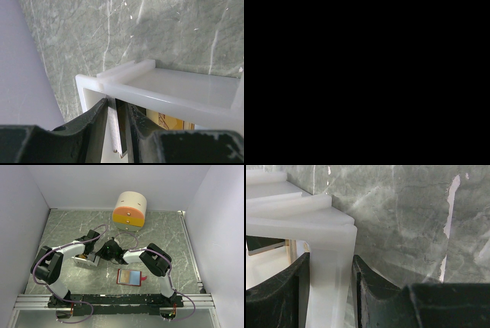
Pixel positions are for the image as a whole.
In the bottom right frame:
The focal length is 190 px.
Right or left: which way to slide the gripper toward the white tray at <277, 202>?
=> left
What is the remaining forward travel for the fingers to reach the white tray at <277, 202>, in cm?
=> 3.0
